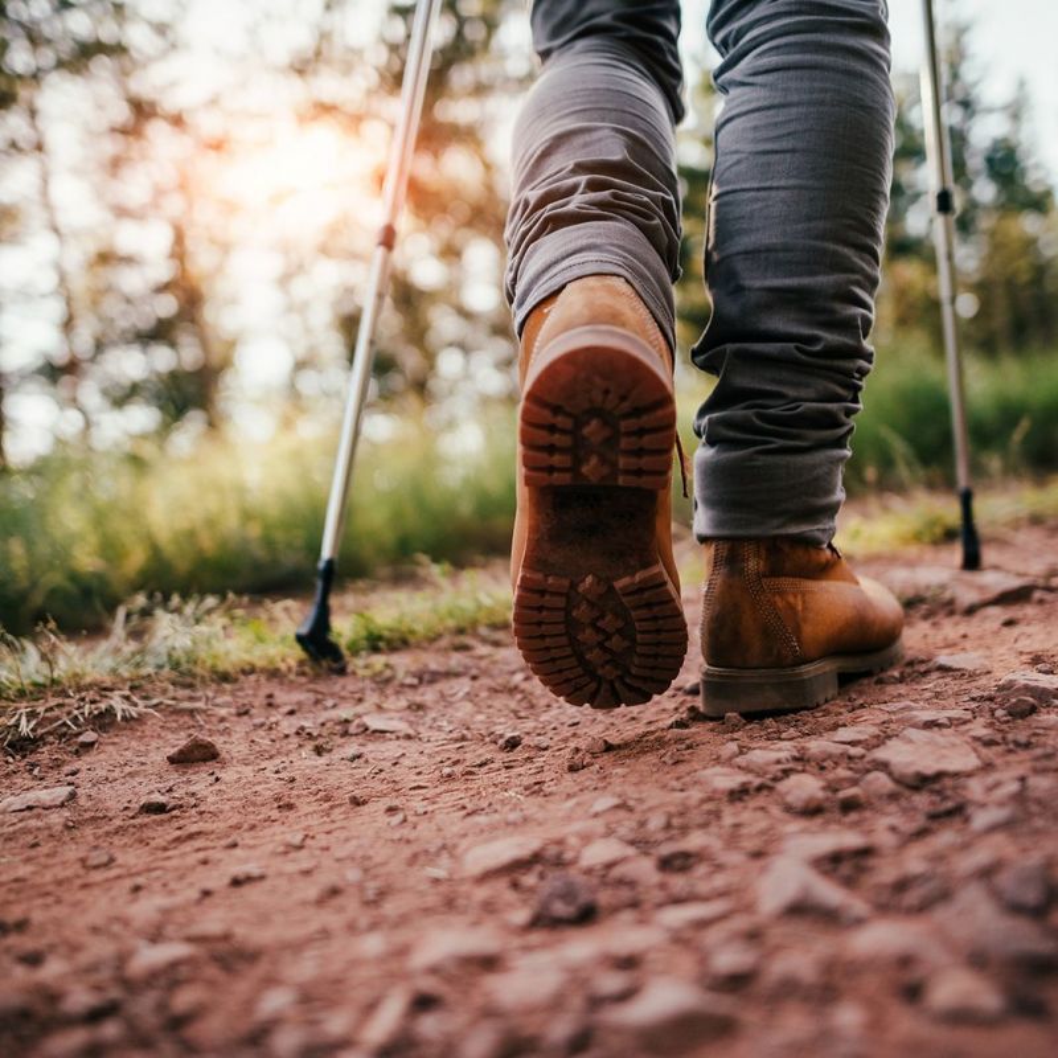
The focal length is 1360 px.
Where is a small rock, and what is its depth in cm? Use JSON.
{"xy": [926, 755], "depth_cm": 84.8}
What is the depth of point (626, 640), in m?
0.965
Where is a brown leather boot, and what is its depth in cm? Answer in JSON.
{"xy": [598, 499], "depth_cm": 94.2}
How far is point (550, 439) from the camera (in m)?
0.920
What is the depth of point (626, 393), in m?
0.904
